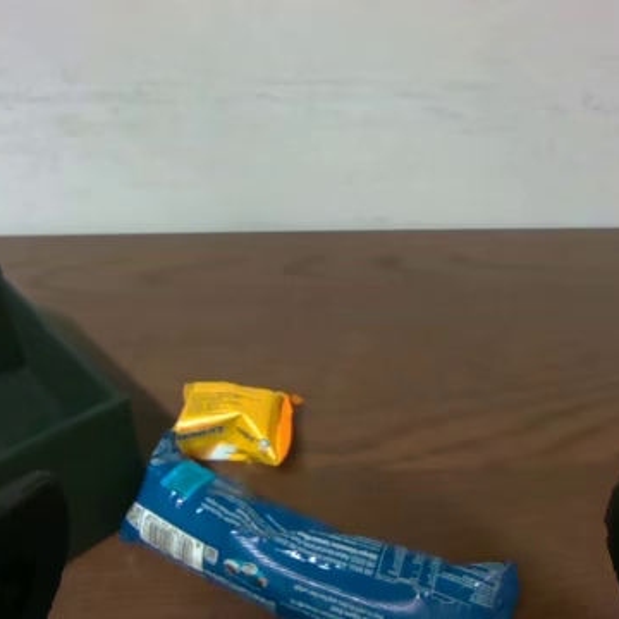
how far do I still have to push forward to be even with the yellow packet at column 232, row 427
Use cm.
around 18.0 centimeters
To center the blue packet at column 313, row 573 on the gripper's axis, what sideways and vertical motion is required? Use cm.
left: 0.8 centimeters / down: 11.8 centimeters
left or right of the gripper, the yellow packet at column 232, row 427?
left
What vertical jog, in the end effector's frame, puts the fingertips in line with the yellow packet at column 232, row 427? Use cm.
down: 11.7 centimeters
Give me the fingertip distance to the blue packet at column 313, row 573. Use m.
around 0.146 meters
